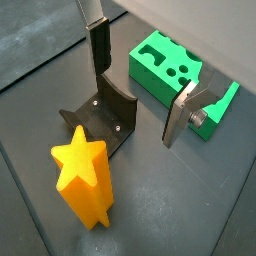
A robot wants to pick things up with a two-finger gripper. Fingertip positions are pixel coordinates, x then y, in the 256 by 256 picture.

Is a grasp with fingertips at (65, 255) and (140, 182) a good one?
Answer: No

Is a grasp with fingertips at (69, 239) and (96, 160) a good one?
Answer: No

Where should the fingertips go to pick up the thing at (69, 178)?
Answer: [[54, 192], [113, 150]]

